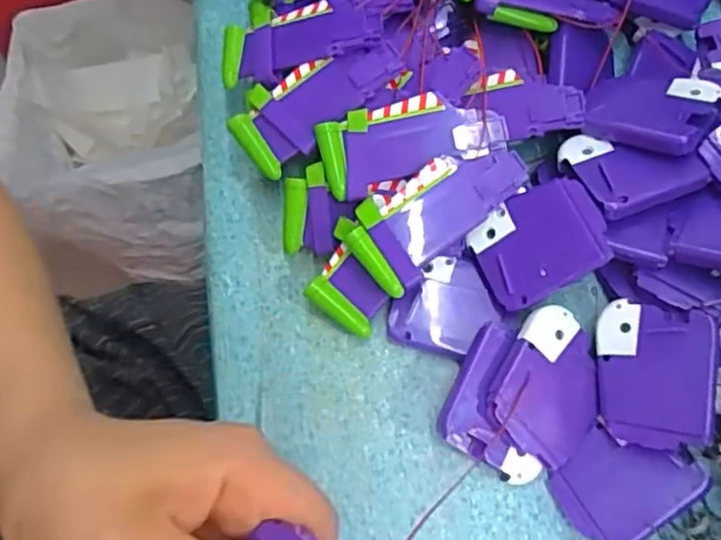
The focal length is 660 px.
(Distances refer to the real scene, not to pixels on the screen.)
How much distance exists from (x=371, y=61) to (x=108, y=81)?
2.014 feet

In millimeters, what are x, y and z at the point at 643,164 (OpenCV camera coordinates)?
(136, -50, 302)

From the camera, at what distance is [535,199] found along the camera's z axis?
307 millimetres

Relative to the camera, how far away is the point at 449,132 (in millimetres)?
316

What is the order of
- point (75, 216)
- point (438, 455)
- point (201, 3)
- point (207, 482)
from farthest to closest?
point (75, 216), point (201, 3), point (438, 455), point (207, 482)

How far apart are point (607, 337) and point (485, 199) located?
86mm

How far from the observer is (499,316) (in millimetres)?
317

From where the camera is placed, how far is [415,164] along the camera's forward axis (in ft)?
1.043

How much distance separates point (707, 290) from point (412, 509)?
0.167 metres

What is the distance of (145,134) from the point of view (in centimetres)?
83.6

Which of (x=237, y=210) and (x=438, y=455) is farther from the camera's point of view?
(x=237, y=210)

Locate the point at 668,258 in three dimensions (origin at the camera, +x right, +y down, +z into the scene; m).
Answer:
(0.143, -0.005, 0.294)

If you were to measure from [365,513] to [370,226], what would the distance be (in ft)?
0.428

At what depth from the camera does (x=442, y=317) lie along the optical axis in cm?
32.4

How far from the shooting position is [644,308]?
0.296m

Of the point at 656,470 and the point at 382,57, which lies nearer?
the point at 656,470

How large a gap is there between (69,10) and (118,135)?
160 millimetres

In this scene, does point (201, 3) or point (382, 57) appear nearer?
point (382, 57)

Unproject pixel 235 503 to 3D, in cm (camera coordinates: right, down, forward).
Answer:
(-4.0, 7.6, 23.0)

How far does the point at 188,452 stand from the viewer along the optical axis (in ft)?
0.767

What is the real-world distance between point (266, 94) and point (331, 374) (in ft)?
0.473

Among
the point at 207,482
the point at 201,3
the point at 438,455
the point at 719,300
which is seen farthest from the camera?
the point at 201,3

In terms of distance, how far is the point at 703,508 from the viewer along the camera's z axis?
0.954 feet
